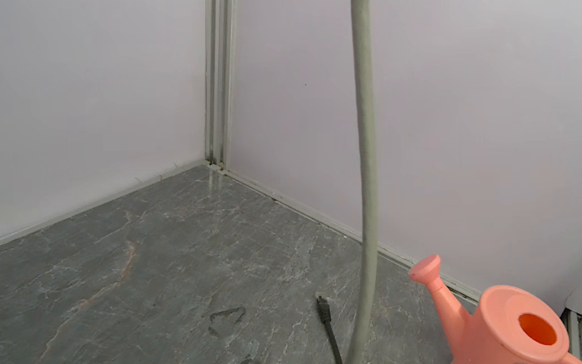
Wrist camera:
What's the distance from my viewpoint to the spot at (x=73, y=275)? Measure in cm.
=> 53.6 centimeters, roughly.
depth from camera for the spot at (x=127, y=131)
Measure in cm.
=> Its depth is about 70.0 centimeters.
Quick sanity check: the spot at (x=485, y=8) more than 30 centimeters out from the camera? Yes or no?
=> Yes
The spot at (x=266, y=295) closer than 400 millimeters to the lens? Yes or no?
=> No
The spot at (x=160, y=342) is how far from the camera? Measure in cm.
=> Its depth is about 46.0 centimeters.
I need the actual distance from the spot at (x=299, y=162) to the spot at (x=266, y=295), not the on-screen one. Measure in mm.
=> Approximately 298 millimeters.
